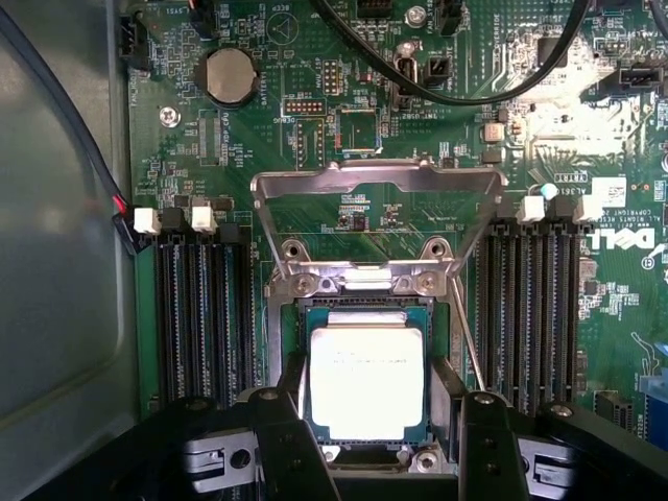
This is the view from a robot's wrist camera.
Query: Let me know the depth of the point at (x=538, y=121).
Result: 15.7 centimetres
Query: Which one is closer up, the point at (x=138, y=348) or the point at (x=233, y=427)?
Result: The point at (x=233, y=427)
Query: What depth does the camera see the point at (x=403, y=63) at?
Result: 14.5 centimetres
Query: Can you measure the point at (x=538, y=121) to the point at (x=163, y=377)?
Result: 17.8 centimetres
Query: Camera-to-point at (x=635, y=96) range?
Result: 15.6 centimetres
